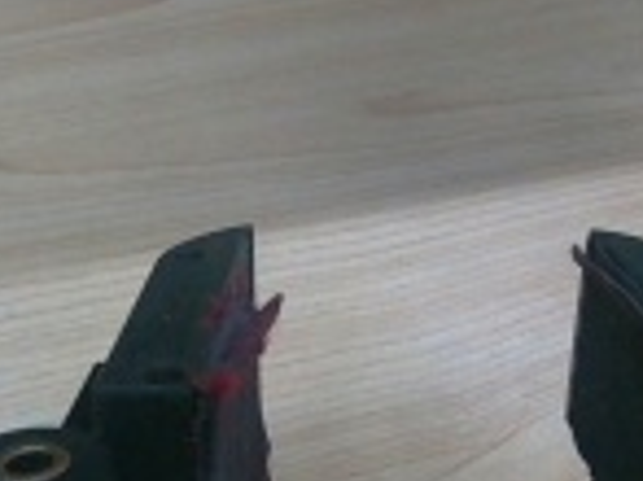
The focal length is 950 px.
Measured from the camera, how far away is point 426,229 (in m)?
0.21

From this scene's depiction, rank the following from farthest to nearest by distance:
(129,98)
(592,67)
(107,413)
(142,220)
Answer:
(592,67)
(129,98)
(142,220)
(107,413)

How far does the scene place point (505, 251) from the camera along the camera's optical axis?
8.43 inches

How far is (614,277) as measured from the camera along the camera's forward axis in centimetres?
9.5

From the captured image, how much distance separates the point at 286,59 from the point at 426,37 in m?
0.04

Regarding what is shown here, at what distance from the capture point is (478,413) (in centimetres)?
18.4

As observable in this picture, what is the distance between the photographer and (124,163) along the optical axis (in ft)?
0.69

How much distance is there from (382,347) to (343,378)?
0.01m

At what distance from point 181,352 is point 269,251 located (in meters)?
0.12

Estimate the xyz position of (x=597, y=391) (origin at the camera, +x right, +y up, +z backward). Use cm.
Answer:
(2.9, -1.6, -9.9)

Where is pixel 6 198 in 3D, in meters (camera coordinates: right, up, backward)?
(-0.065, 0.008, -0.199)

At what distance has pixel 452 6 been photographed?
275 millimetres

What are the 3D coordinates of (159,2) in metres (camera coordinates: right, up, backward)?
(-0.042, 0.062, -0.252)

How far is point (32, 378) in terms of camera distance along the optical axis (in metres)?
0.17

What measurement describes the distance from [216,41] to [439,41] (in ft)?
0.20

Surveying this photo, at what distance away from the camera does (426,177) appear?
226 millimetres

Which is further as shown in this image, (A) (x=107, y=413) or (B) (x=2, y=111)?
(B) (x=2, y=111)

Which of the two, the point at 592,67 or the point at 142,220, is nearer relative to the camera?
the point at 142,220

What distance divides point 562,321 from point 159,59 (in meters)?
0.12

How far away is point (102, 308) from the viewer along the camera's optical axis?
185mm

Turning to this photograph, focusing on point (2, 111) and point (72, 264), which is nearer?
point (72, 264)

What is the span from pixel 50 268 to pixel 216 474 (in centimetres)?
12.1

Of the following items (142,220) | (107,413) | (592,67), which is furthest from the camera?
(592,67)
